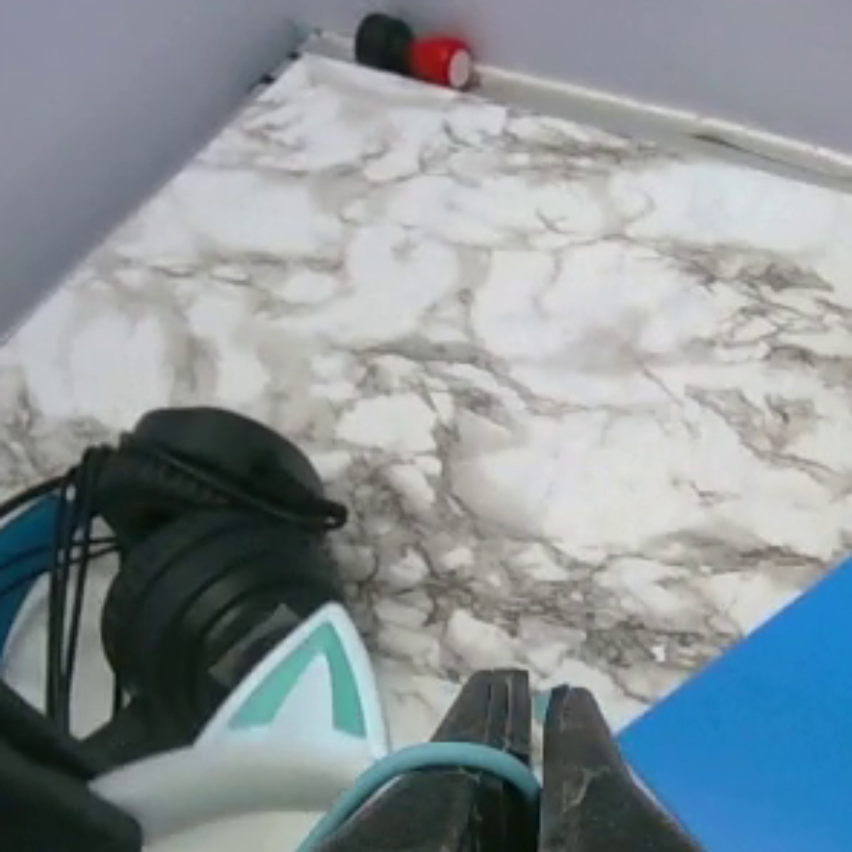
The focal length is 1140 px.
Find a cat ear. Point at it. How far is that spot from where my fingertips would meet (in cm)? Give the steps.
Where the fingertips would meet: at (550, 714), depth ≈ 14.9 cm
Cat ear: at (307, 694), depth ≈ 29.2 cm
Ahead = object depth − fingertip depth = 29.2 − 14.9 = 14.3 cm
Right of the fingertips ≈ -6.8 cm
Down from the fingertips ≈ 1.4 cm
Total distance = √(ahead² + right² + down²) = √(14.3² + (-6.8)² + 1.4²) = 15.9 cm
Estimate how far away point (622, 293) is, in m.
0.63
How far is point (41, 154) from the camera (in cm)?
71.5
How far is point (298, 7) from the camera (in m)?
0.83
